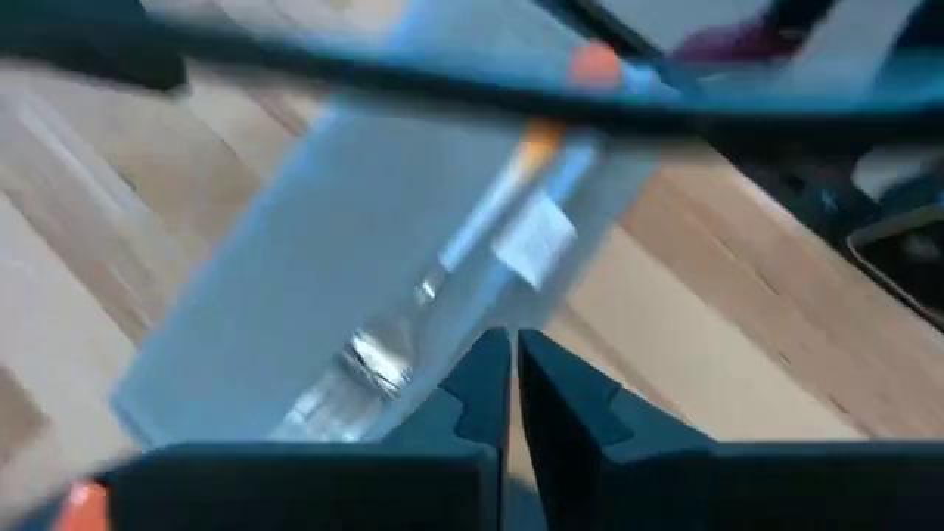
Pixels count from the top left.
The forward distance from the fingertips along the approach axis to the orange handle at 540,145 is 0.112 m.
Aiming the tool tip at the orange handle at 540,145 without moving forward requires 0.017 m right and 0.036 m up.
